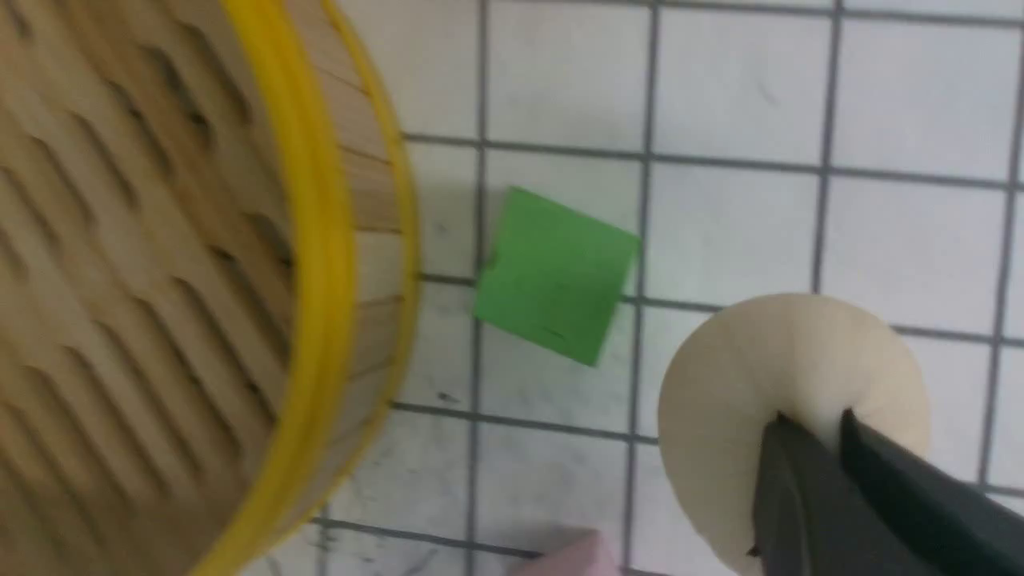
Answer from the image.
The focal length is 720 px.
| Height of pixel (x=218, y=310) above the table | 1.1 inches |
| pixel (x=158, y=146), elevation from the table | 1.0 inches |
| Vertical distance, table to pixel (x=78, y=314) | 1.2 inches |
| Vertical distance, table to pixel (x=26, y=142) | 1.2 inches |
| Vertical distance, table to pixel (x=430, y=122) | 0.0 inches |
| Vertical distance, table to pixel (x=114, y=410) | 1.0 inches |
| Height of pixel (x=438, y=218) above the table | 0.0 inches |
